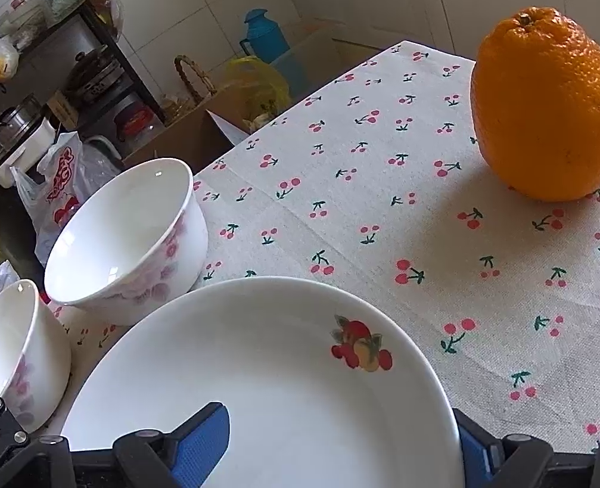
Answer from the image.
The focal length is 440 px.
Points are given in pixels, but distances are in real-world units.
[request] Please estimate how far the spot at (229, 122) lies from the spot at (342, 272).
[reply] 0.917m.
[request] Estimate depth: the spot at (397, 376).
[reply] 0.135m.
[request] Is the spot at (444, 294) set back farther from the camera than the spot at (420, 376)? Return a boolean.
[reply] True
[request] Depth of the spot at (229, 122) from the viewer?
[reply] 1.063m.
